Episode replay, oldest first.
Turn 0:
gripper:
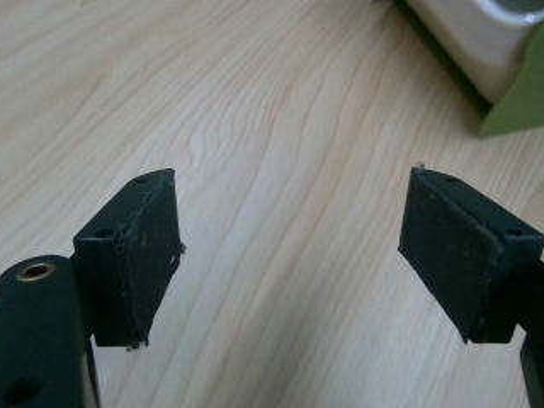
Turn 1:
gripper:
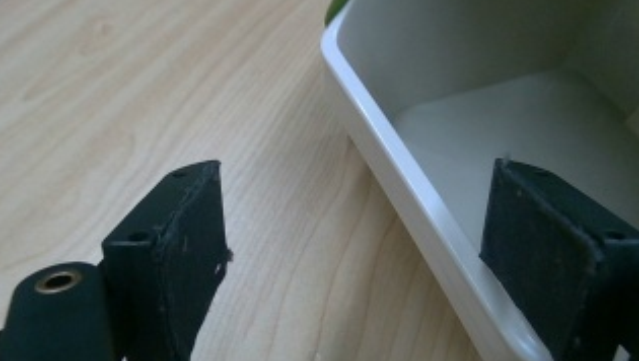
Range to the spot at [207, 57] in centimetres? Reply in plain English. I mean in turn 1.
About 25.5 cm from the camera.

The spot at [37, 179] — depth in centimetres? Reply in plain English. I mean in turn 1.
20.1 cm, roughly.

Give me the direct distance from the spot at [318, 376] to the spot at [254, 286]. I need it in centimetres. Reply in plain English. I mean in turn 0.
Somewhere around 4.3 cm.

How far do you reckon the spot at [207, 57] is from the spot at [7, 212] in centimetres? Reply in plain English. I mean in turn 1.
Close to 12.7 cm.

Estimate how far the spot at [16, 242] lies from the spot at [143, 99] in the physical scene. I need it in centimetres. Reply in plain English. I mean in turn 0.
Just about 9.9 cm.

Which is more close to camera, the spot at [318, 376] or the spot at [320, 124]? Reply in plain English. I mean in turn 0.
The spot at [318, 376] is the nearer one.

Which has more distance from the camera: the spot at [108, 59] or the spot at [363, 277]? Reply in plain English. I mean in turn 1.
The spot at [108, 59], I'd say.

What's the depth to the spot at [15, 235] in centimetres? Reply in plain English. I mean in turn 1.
I'd say 18.4 cm.

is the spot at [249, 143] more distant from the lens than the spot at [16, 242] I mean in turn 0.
yes

